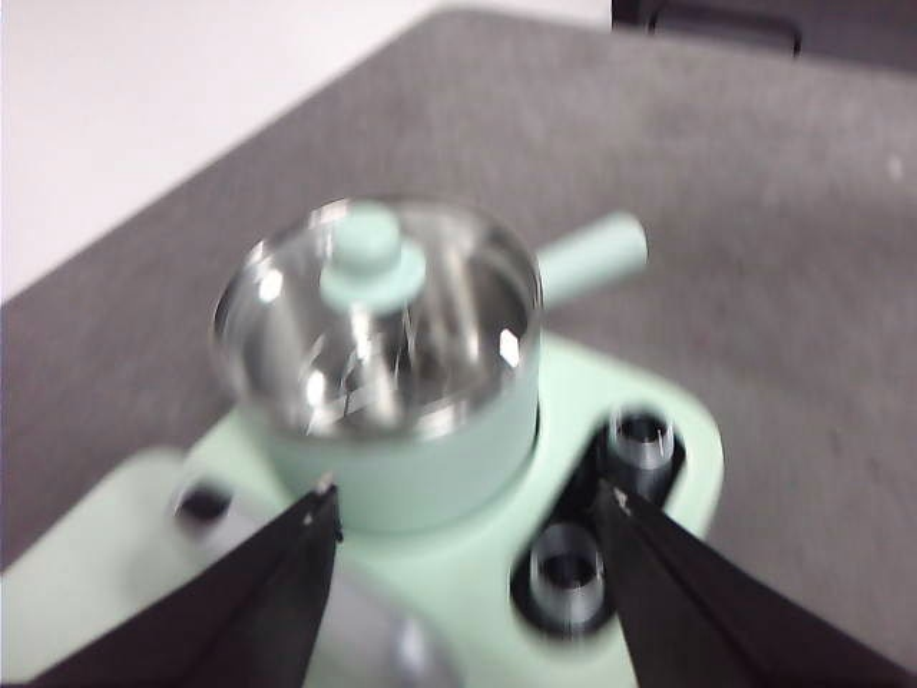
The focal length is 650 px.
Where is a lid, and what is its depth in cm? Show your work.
Location: (409, 280)
Opposite edges: (215, 317), (538, 317)
Apparent span = 538 − 215 = 323 px
Physical span ≈ 15.8 cm
Depth = focal length × physical span / apparent span = 650 × 15.8 / 323 = 31.8 cm
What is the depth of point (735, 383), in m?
0.45
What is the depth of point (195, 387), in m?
0.48
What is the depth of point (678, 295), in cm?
51.2
